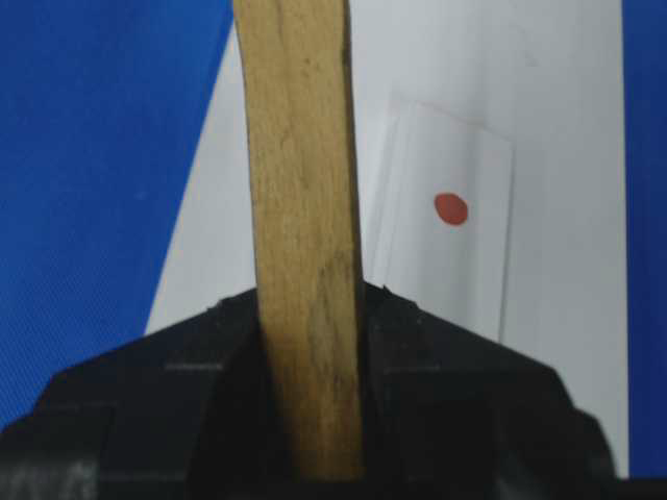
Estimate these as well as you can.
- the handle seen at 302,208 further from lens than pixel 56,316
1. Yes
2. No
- 2. No
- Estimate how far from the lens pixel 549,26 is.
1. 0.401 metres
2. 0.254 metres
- 1. 0.401 metres
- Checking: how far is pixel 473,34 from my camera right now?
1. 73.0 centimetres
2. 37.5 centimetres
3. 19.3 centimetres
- 2. 37.5 centimetres
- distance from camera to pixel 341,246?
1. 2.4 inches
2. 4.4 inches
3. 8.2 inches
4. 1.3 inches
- 2. 4.4 inches
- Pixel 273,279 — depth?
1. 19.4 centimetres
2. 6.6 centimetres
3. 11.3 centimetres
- 3. 11.3 centimetres
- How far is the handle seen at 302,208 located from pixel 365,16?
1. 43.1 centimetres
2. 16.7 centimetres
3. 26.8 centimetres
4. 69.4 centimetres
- 3. 26.8 centimetres
